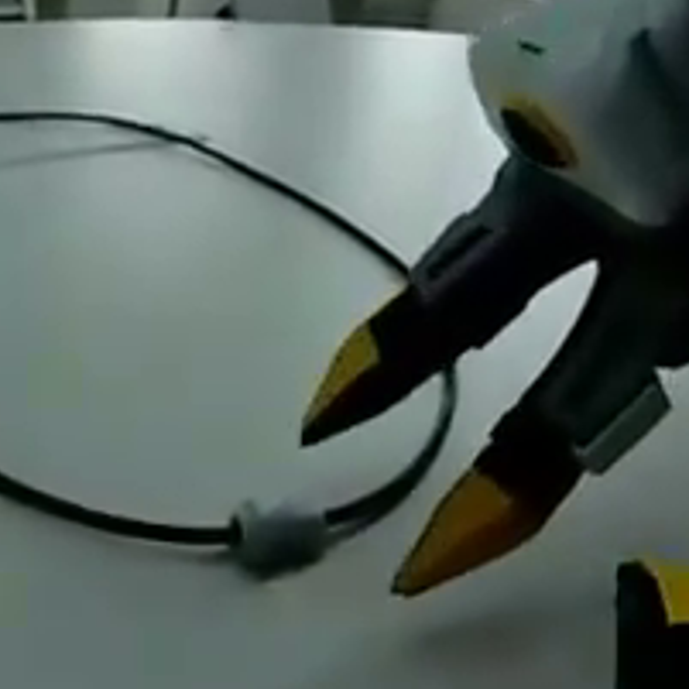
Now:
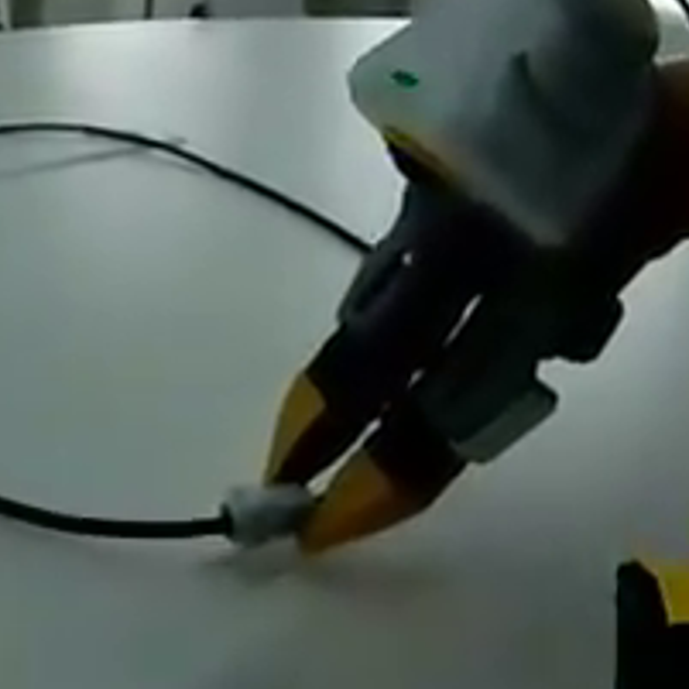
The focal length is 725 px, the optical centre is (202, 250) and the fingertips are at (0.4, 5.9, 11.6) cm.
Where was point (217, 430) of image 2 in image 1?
[243, 430]
